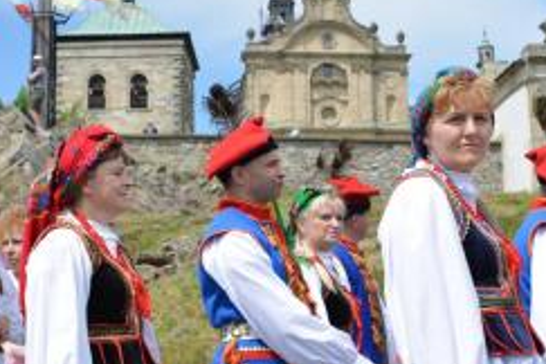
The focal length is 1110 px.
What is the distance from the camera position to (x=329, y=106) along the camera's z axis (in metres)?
72.3

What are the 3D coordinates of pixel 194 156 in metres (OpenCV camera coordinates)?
(-2.29, -0.76, 32.94)

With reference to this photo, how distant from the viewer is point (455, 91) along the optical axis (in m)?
3.57

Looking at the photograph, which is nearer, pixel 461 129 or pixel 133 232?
pixel 461 129

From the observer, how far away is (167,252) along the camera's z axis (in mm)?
20674

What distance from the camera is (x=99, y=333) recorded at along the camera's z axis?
400 cm

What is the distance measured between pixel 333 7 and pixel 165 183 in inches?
1708

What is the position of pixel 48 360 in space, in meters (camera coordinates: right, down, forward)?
(-0.75, 0.60, 3.76)

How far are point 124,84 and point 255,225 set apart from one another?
7020 cm

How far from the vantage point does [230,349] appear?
4.47 meters

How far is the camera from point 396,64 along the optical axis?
74577 mm

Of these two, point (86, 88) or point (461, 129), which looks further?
point (86, 88)

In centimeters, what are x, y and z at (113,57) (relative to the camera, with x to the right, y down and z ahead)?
(-1038, -815, 7391)

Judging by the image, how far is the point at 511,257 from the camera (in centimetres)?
361

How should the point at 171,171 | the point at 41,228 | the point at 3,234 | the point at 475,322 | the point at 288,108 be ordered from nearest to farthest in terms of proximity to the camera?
the point at 475,322
the point at 41,228
the point at 3,234
the point at 171,171
the point at 288,108

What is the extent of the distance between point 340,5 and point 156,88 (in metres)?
13.3

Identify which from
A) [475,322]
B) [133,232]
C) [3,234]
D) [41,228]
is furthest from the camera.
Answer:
[133,232]

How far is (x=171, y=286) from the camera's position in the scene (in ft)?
56.3

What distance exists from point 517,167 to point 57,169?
34.1m

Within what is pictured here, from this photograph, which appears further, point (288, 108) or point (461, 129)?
point (288, 108)

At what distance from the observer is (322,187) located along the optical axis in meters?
6.20

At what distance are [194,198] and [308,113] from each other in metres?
39.3

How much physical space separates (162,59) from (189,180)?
42.6 metres
